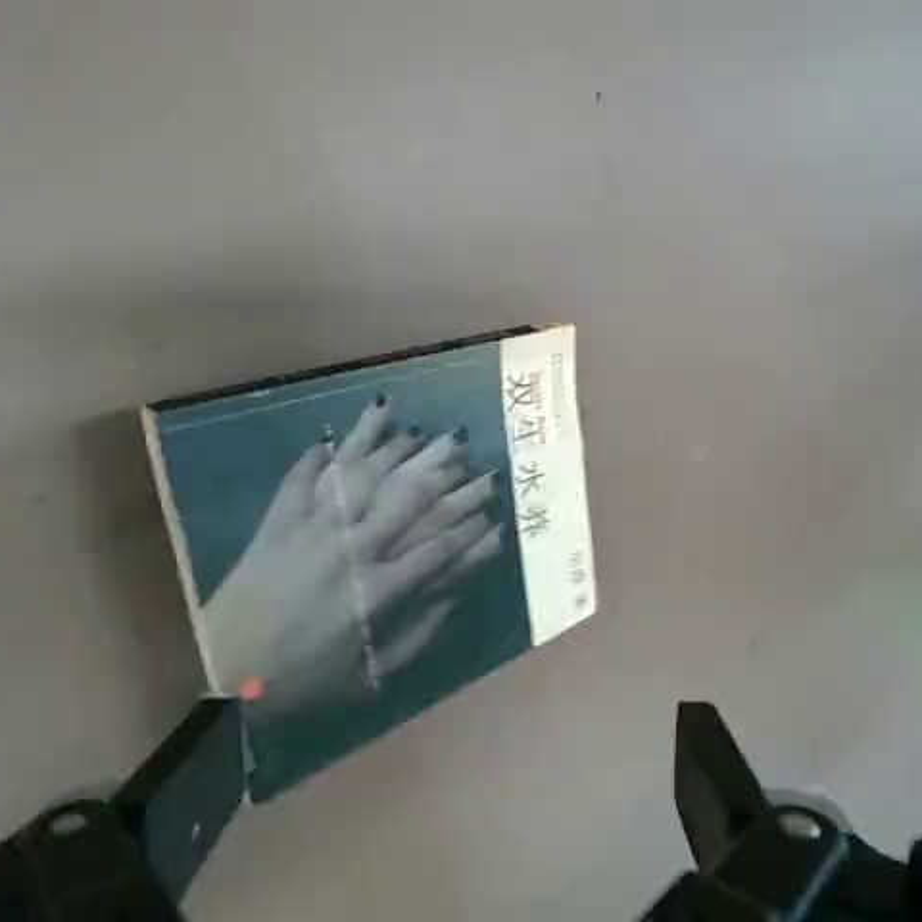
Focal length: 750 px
Operator: You're trying to reach the book @ (367, 558). Move left or right?
Robot: Hmm, left.
Operator: How far does the arm still need to advance before the fingertips are even with the book @ (367, 558)? Give it in metres.
Robot: 0.164 m along the approach axis.
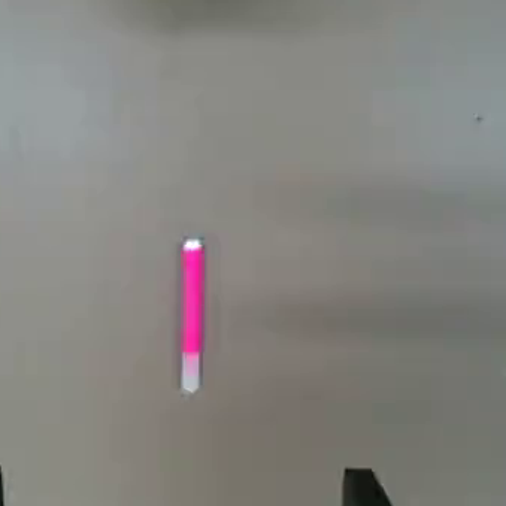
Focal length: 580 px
Operator: How far does the arm still need to advance before the fingertips are even with the pink pen? Give it in metres.
Robot: 0.336 m along the approach axis.
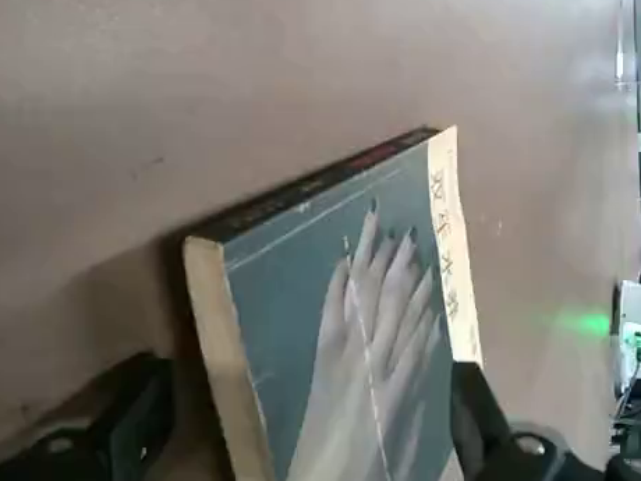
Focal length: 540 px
Operator: How far does the arm still need to advance before the fingertips are even with the book @ (342, 332)? Give it in metres.
Robot: 0.032 m along the approach axis.
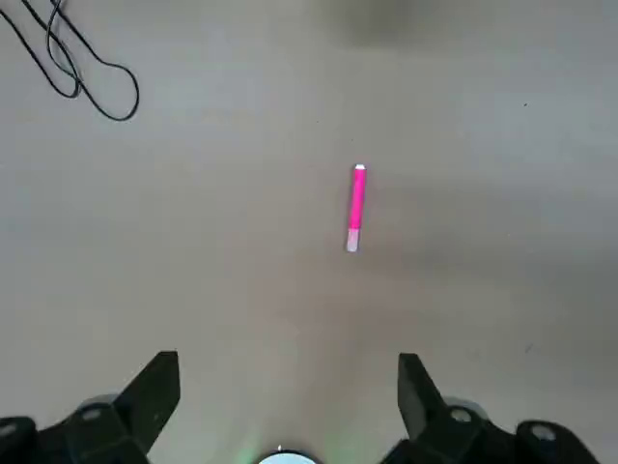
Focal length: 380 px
Operator: How far does the arm still need to advance before the fingertips are even with the pink marker? Give it in metres.
Robot: 0.419 m along the approach axis.
